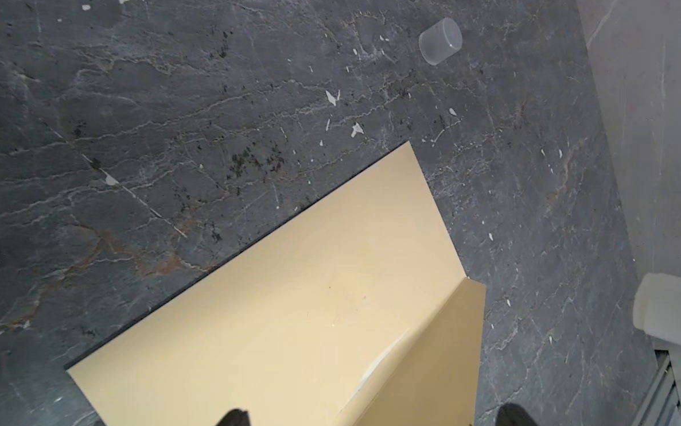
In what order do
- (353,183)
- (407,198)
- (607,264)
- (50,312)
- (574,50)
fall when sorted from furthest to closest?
1. (574,50)
2. (607,264)
3. (407,198)
4. (353,183)
5. (50,312)

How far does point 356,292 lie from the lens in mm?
229

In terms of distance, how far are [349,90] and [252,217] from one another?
105 mm

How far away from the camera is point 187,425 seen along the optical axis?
16.8 cm

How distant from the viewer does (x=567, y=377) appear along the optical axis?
14.42 inches

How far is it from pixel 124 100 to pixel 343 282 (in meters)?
0.136

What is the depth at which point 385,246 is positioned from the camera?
0.248 metres

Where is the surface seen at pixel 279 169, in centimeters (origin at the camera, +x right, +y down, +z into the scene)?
(-3.2, -2.2, 21.2)

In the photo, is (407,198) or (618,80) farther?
(618,80)

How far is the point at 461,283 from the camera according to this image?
0.288 m

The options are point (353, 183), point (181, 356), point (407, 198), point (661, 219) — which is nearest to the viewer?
point (181, 356)

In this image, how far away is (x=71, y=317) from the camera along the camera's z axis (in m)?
0.152

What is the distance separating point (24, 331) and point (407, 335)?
19.0 cm

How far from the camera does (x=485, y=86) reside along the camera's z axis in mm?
354

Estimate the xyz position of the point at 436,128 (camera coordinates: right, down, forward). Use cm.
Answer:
(7.8, -6.3, 29.9)

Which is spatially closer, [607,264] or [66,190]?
[66,190]

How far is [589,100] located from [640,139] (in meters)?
0.125

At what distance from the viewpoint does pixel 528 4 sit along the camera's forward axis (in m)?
0.441

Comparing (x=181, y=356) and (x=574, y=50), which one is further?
(x=574, y=50)

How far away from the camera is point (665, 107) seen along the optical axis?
53.1cm

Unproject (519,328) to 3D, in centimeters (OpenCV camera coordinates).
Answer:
(16.0, 9.6, 32.8)

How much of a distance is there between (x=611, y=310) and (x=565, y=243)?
13.8cm
